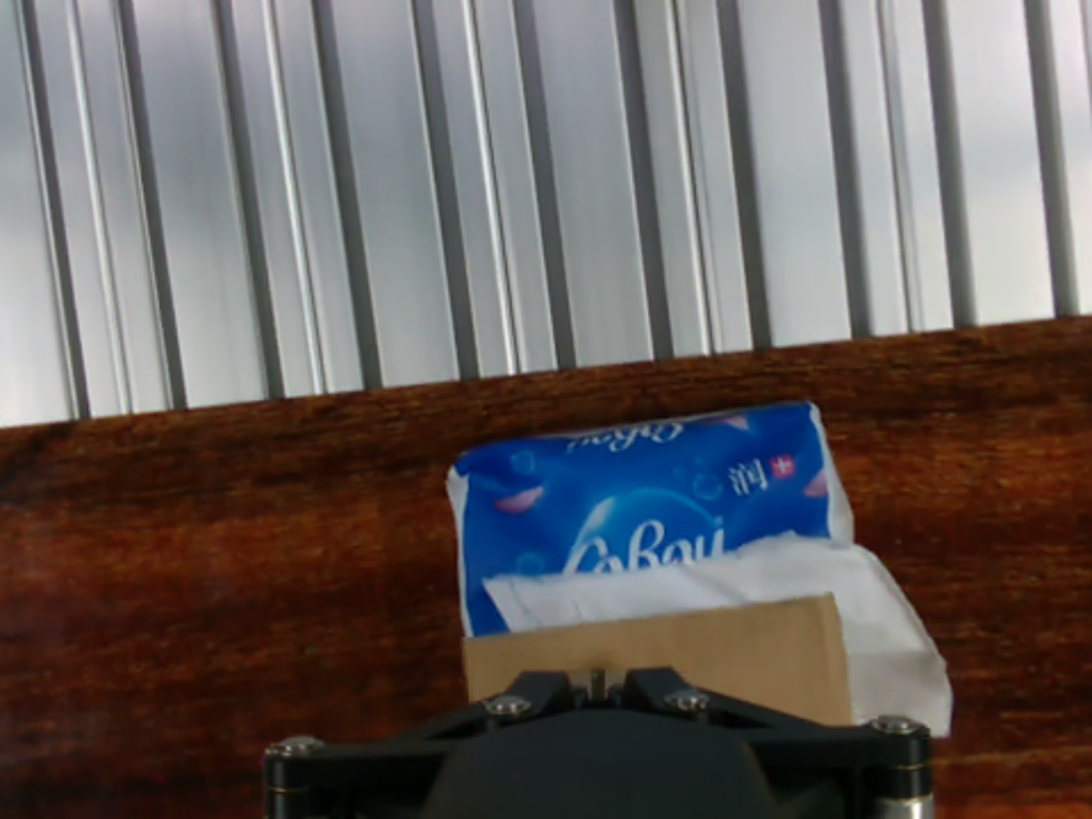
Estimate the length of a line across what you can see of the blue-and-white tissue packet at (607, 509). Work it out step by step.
Physical size ≈ 13.9 cm
Opposite edges: (460, 548), (828, 451)
Apparent size = √((828 - 460)² + (548 - 451)²) = 381 px
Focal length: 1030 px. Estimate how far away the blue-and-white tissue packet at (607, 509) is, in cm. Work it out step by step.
Depth = focal length · physical size / apparent size = 1030 · 13.9 / 381 = 37.6 cm
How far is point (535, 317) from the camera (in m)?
0.414
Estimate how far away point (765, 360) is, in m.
0.413
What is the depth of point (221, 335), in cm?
41.7
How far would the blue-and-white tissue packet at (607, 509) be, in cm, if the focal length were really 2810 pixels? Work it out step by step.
Depth = focal length · physical size / apparent size = 2810 · 13.9 / 381 = 102.5 cm
